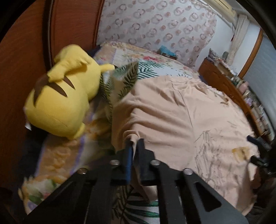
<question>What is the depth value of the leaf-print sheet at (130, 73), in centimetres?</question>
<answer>~27.0 centimetres.</answer>
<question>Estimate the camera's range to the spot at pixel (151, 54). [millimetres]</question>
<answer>~1123 millimetres.</answer>
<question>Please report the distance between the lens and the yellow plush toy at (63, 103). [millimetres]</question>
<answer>~244 millimetres.</answer>
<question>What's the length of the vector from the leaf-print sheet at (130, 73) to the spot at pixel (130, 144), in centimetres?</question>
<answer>~21.8 centimetres.</answer>
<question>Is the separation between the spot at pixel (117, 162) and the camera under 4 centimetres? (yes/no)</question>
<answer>No.</answer>
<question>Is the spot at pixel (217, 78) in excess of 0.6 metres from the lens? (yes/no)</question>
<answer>Yes.</answer>
